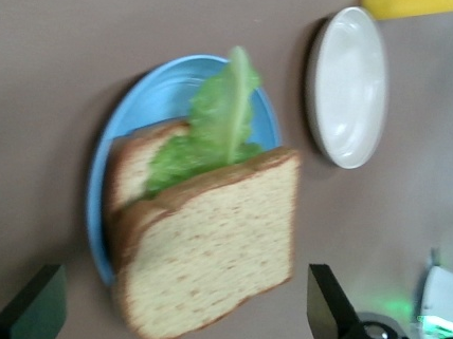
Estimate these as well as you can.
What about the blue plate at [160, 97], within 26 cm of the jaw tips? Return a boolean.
true
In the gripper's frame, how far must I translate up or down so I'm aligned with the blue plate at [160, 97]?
up: 6.5 cm
